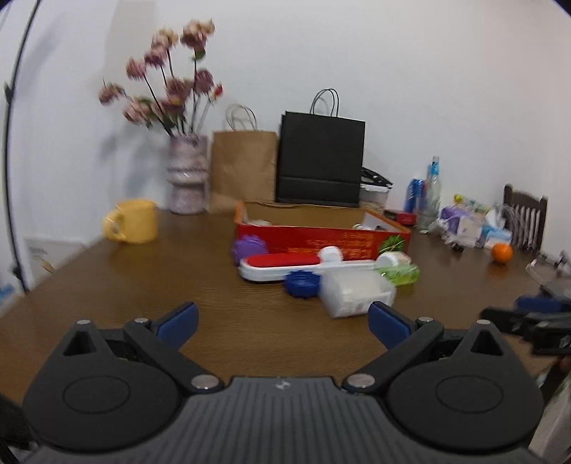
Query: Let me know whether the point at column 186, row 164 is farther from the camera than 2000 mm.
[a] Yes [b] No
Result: b
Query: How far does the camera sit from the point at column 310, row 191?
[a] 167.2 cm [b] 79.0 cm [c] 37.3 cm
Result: b
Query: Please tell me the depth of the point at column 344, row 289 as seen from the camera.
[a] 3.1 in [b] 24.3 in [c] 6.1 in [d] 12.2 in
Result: d
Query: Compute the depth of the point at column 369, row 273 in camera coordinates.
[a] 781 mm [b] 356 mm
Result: b
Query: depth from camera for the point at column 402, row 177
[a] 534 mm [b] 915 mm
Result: b
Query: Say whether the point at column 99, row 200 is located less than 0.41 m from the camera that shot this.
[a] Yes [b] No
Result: b
